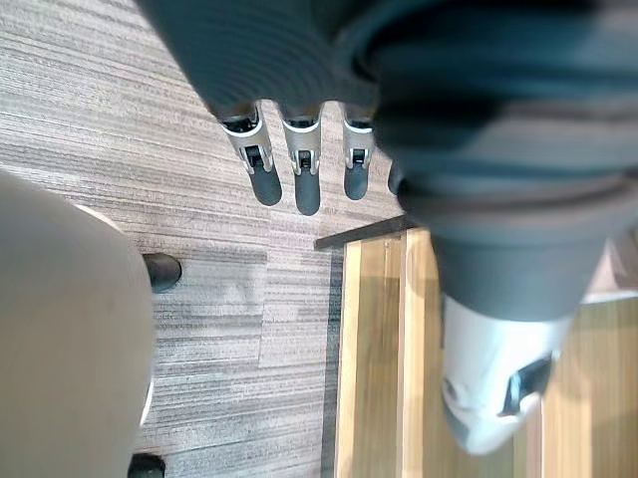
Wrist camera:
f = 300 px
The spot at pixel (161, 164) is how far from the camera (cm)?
about 50.7cm
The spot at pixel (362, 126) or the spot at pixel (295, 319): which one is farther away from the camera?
the spot at pixel (295, 319)
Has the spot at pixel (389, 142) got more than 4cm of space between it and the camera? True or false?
true
